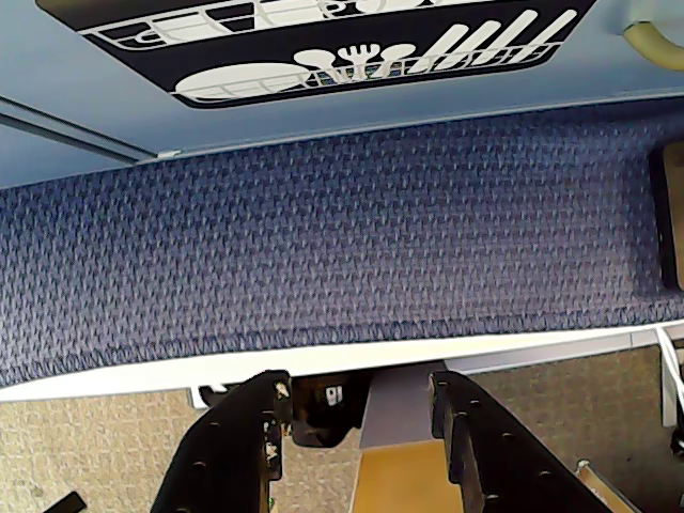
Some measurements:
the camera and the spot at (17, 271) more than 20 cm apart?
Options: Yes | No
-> Yes
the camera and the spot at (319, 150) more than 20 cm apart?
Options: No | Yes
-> Yes
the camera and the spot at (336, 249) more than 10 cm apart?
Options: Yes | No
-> Yes
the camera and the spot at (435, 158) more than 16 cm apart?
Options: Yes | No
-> Yes
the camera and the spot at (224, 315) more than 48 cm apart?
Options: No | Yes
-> No
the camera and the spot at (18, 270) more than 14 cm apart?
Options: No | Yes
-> Yes
